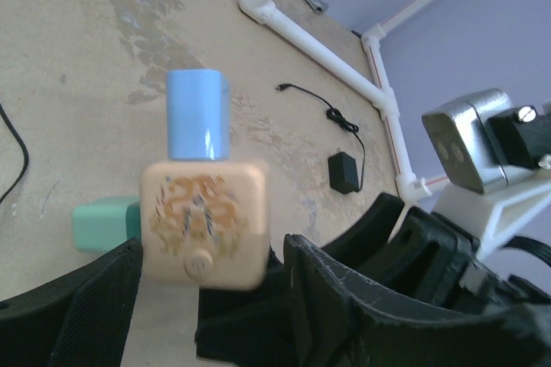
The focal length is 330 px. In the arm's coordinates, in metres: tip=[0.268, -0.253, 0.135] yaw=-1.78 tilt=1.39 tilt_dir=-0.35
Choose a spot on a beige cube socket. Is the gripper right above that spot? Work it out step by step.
Beige cube socket: pixel (204, 198)
Where the gripper would land: (217, 240)
Gap right in the image ≈ -0.015 m
Gap up in the image ≈ 0.013 m
Image right, in the arm's axes = (cos(yaw), sin(yaw)) = (cos(-1.78), sin(-1.78)) = (-0.208, -0.978)
Image up, in the arm's axes = (-sin(yaw), cos(yaw)) = (0.978, -0.208)
Move = gap right × image right + gap up × image up = -0.015 × (-0.208, -0.978) + 0.013 × (0.978, -0.208) = (0.016, 0.012) m
Goal = tip + move = (0.268, -0.253) + (0.016, 0.012) = (0.284, -0.241) m
Length of the move = √(0.016² + 0.012²) = 0.02000 m
Lined up (within 0.02 m)? 0.02000 ≥ 0.02, so no
